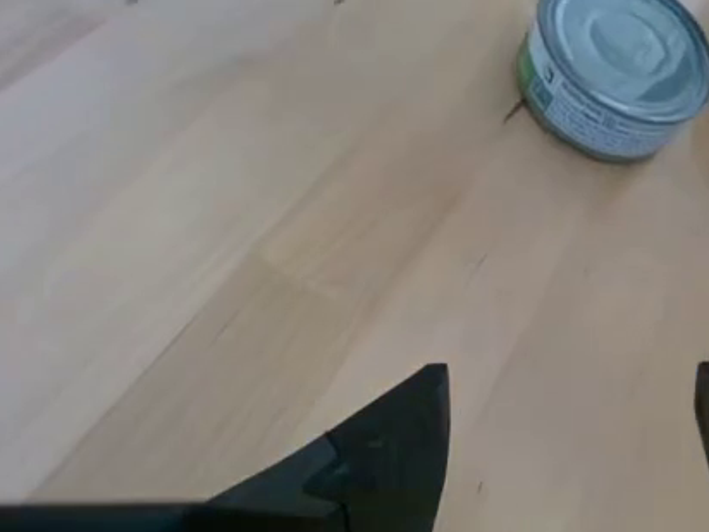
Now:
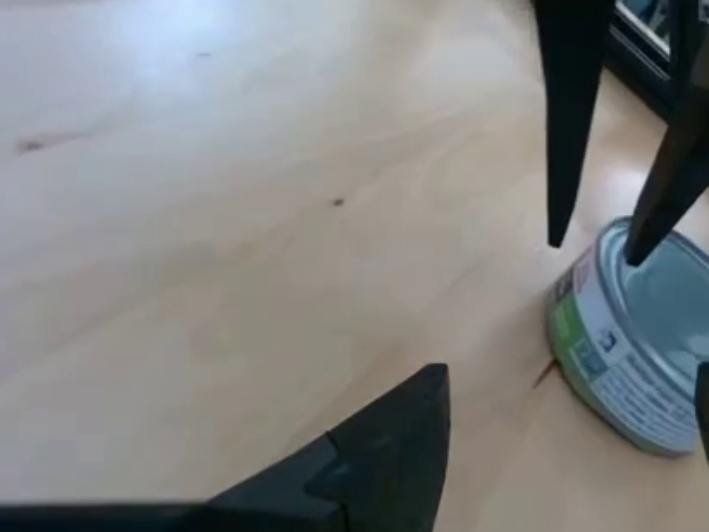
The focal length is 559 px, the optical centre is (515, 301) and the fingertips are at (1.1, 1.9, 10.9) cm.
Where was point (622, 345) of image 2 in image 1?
[557, 77]
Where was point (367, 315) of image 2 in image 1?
[366, 89]
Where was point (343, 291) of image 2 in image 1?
[348, 73]
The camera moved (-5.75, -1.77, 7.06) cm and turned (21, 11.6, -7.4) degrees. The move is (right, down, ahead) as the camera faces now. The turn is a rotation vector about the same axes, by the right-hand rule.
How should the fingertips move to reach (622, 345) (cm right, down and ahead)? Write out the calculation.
Match in image 1: (557, 77)
Lens distortion: small
With the camera's turn undone = (557, 77) rotated by (-21, -11.6, 7.4) degrees = (457, 292)
Shift in x = 457 - 622 = -165 px
Pixels from centre = 457 - 515 = -58 px
Depth = (focal length × move right - pixels from centre × move ahead) / shift = (559 × (-5.75) - (-58) × 7.06) / (-165) = (-3214.25 - (-409.48)) / (-165) = -2804.77 / (-165) = 17.0 cm
Right of the camera = (x - centre x) × depth / focal length = (622 - 515) × 17.0 / 559 = 3.3 cm
Down from the camera = (y - centre y) × depth / focal length = (345 - 301) × 17.0 / 559 = 1.3 cm
From the fingertips = (right, down, depth) - fingertips = (3.3, 1.3, 17.0) - (1.1, 1.9, 10.9) = (2.2, -0.6, 6.1) cm
Between the fingers? no
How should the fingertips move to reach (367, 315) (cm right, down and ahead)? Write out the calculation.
Match in image 1: (366, 89)
Lens distortion: small
With the camera's turn undone = (366, 89) rotated by (-21, -11.6, 7.4) degrees = (268, 272)
Shift in x = 268 - 367 = -99 px
Pixels from centre = 268 - 515 = -247 px
Depth = (focal length × move right - pixels from centre × move ahead) / shift = (559 × (-5.75) - (-247) × 7.06) / (-99) = (-3214.25 - (-1743.82)) / (-99) = -1470.43 / (-99) = 14.9 cm
Right of the camera = (x - centre x) × depth / focal length = (367 - 515) × 14.9 / 559 = -3.9 cm
Down from the camera = (y - centre y) × depth / focal length = (315 - 301) × 14.9 / 559 = 0.4 cm
From the fingertips = (right, down, depth) - fingertips = (-3.9, 0.4, 14.9) - (1.1, 1.9, 10.9) = (-5.0, -1.5, 4.0) cm
Between the fingers? no
